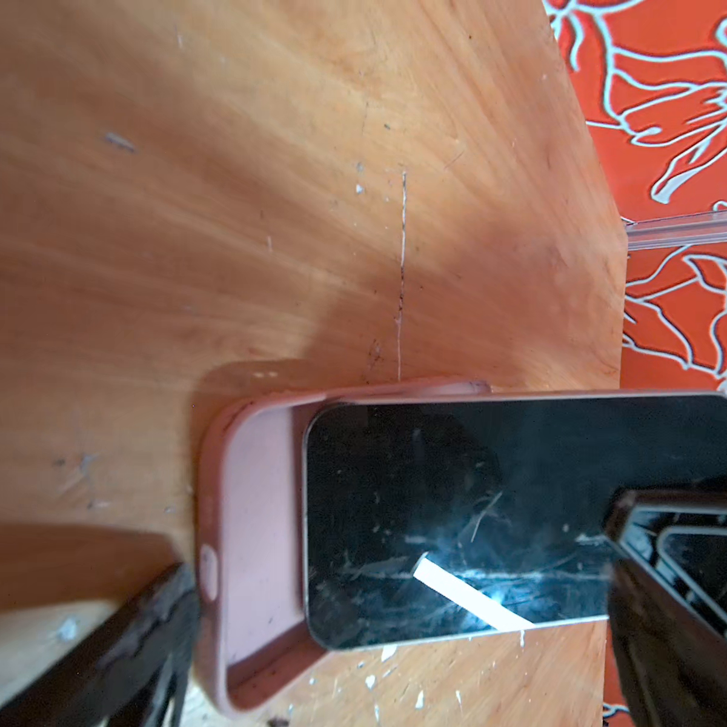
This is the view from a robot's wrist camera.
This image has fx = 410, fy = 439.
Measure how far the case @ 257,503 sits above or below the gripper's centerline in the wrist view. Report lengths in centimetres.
up 0.3 cm
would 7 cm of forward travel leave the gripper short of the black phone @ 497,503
no
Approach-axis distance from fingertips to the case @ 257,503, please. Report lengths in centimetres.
2.1 cm
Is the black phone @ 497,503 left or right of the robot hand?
right
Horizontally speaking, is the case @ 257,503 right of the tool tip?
no
